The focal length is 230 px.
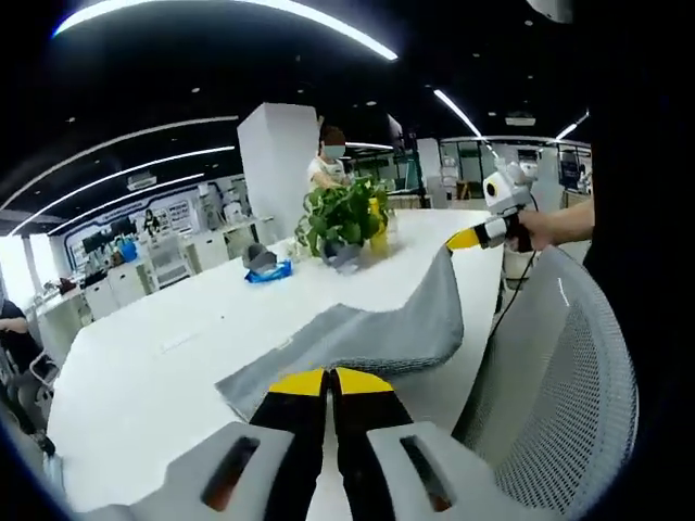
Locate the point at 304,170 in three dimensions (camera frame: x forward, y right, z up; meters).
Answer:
(3.548, -0.571, 1.540)

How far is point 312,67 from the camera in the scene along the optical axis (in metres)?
2.317

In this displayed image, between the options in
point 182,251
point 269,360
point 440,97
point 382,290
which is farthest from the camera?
point 440,97

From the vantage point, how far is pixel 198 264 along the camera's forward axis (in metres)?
2.482

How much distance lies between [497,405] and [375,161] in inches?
222.24

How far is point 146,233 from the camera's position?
8.331 feet

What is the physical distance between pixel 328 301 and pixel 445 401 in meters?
0.389

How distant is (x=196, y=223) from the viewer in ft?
10.772

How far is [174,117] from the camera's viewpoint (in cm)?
240.8

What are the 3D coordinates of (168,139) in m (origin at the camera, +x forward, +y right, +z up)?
(3.058, -3.334, 2.444)

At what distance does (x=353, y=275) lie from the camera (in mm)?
722

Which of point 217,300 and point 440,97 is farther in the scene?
point 440,97

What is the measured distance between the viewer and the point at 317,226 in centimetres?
82.9

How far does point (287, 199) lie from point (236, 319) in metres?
3.133

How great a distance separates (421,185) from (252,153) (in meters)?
3.045

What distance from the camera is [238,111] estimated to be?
3097 mm

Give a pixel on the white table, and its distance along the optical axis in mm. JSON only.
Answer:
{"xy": [163, 347], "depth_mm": 437}

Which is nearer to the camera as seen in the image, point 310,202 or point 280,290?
point 280,290
